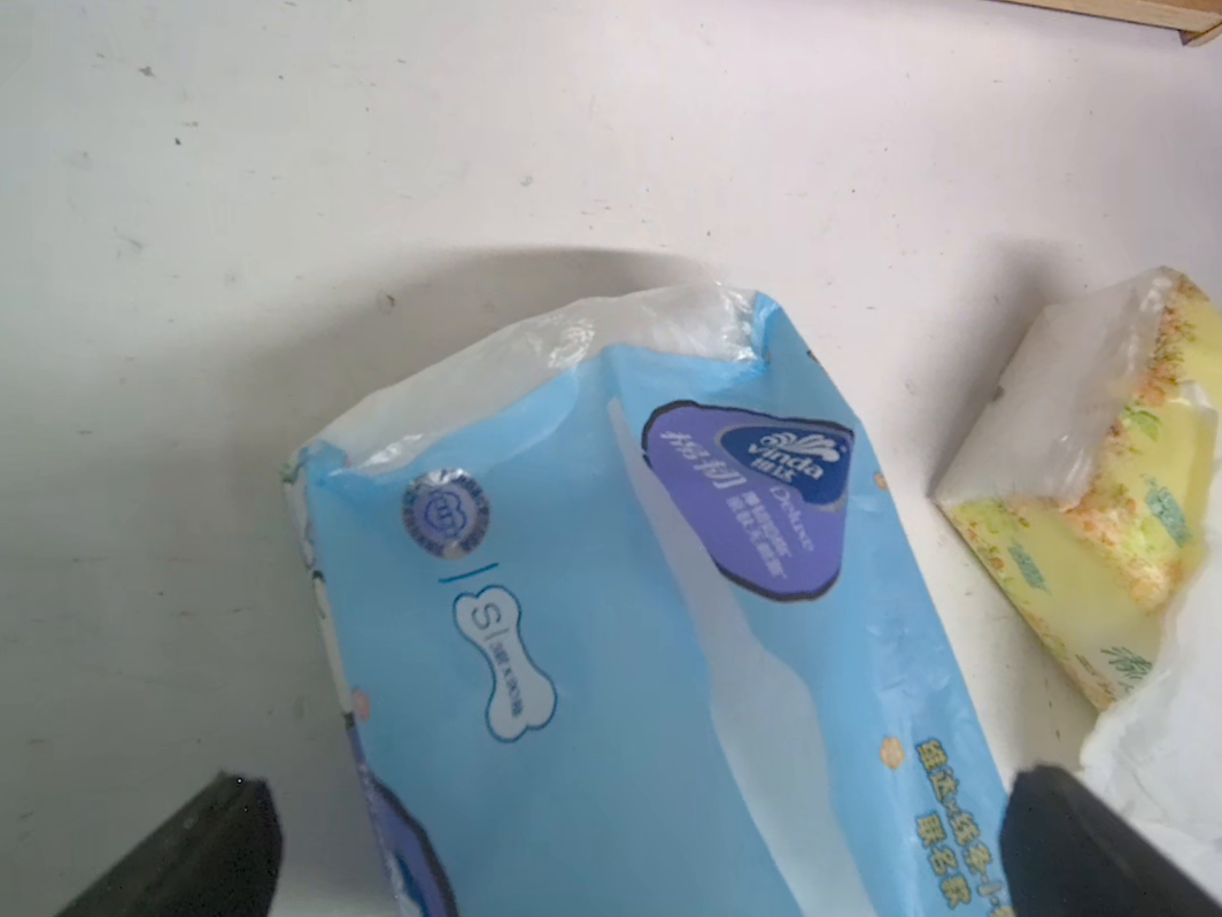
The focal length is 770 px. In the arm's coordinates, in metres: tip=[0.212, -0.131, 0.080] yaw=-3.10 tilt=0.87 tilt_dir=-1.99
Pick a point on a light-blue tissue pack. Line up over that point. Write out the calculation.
Light-blue tissue pack: pixel (678, 773)
Where the gripper would land: (572, 772)
Error right in the image ≈ 0.017 m
Error up in the image ≈ -0.001 m
Image right, in the arm's axes = (cos(yaw), sin(yaw)) = (cos(-3.10), sin(-3.10)) = (-0.999, -0.042)
Image up, in the arm's axes = (-sin(yaw), cos(yaw)) = (0.042, -0.999)
Move = error right × image right + error up × image up = 0.017 × (-0.999, -0.042) + (-0.001) × (0.042, -0.999) = (-0.017, 0.000) m
Target = tip + move = (0.212, -0.131) + (-0.017, 0.000) = (0.195, -0.131) m
Distance to move = √((-0.017)² + 0.000²) = 0.017 m
Lined up before moving (within 0.02 m)? 0.017 < 0.02, so yes
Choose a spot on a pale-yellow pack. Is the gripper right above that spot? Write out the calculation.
Pale-yellow pack: pixel (1076, 482)
Where the gripper would land: (572, 772)
Error right in the image ≈ 0.139 m
Error up in the image ≈ 0.051 m
Image right, in the arm's axes = (cos(yaw), sin(yaw)) = (cos(-3.10), sin(-3.10)) = (-0.999, -0.042)
Image up, in the arm's axes = (-sin(yaw), cos(yaw)) = (0.042, -0.999)
Move = error right × image right + error up × image up = 0.139 × (-0.999, -0.042) + 0.051 × (0.042, -0.999) = (-0.137, -0.057) m
Target = tip + move = (0.212, -0.131) + (-0.137, -0.057) = (0.075, -0.188) m
Distance to move = √((-0.137)² + (-0.057)²) = 0.148 m
Lined up (within 0.02 m)? 0.148 ≥ 0.02, so no
